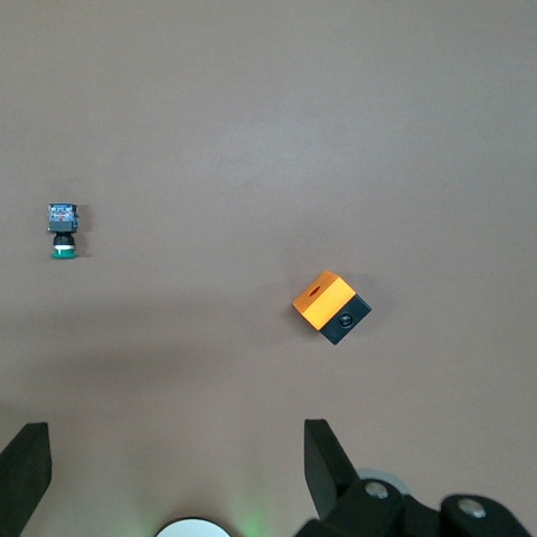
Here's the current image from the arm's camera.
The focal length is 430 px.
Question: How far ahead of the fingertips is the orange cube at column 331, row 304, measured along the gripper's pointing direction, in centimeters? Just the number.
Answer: 40.8

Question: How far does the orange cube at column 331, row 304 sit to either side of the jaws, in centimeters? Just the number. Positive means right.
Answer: 18.1

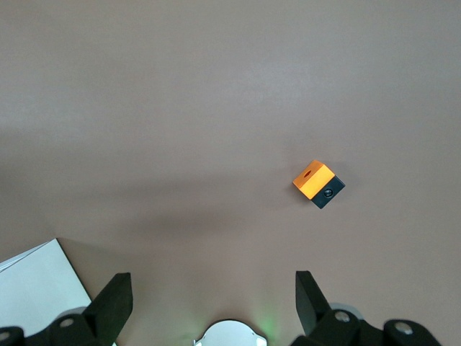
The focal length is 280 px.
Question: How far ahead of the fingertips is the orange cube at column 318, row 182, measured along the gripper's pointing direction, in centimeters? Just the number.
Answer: 40.0

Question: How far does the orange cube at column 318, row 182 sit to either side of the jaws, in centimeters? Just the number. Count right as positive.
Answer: 19.0

